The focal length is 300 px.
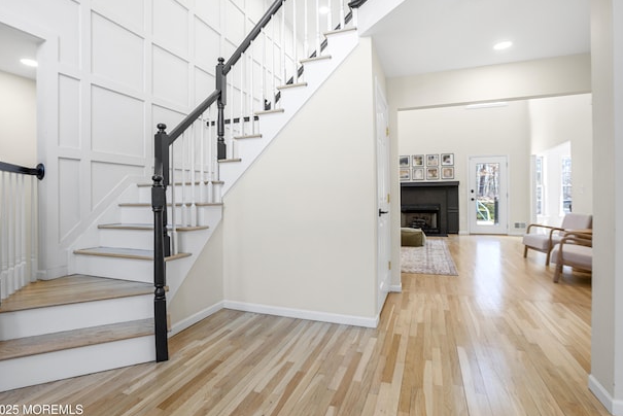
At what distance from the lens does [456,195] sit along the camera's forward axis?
348 inches

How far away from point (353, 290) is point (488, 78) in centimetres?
277

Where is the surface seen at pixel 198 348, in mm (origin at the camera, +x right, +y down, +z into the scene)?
(-809, 1005, 2148)

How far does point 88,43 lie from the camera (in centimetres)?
262

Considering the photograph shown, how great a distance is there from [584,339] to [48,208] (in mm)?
4253

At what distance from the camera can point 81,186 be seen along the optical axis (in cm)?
264

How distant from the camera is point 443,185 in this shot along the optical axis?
8.85m

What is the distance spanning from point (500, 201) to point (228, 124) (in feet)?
27.3

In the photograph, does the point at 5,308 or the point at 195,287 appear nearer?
the point at 5,308

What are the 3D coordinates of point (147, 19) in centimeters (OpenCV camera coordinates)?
(-167, -193, 309)

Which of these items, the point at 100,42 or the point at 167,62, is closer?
the point at 100,42

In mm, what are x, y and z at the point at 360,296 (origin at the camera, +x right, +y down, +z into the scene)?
(413, 735, 2512)

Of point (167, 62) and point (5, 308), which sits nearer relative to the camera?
point (5, 308)

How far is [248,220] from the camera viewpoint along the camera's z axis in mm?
2868

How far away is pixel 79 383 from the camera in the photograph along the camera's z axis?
1.73 metres

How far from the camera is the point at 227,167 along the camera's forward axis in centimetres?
293

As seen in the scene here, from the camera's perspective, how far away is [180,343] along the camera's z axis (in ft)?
7.31

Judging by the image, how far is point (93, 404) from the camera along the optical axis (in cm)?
156

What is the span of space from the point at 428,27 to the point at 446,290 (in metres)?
2.72

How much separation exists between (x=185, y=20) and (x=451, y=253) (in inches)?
224

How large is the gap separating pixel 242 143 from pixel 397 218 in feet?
6.40

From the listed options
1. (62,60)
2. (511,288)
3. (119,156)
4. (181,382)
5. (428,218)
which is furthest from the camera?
(428,218)

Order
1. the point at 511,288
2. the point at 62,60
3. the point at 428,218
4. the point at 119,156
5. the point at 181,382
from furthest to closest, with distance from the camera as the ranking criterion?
the point at 428,218 → the point at 511,288 → the point at 119,156 → the point at 62,60 → the point at 181,382
